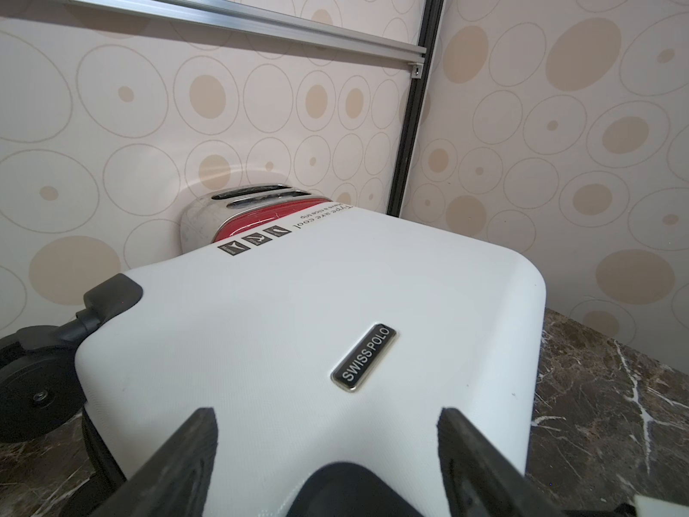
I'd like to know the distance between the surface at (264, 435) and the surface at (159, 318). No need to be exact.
11 centimeters.
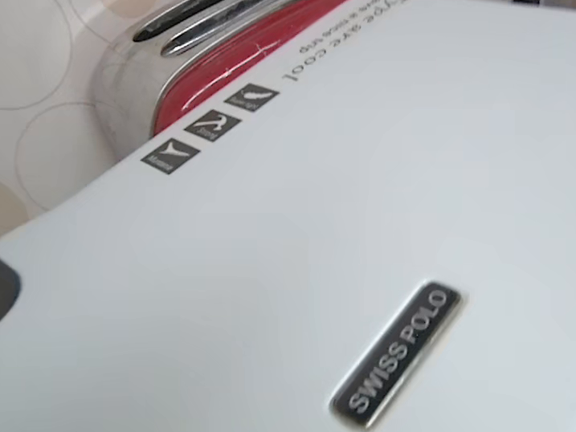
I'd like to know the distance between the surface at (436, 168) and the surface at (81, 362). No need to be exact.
15 centimeters.
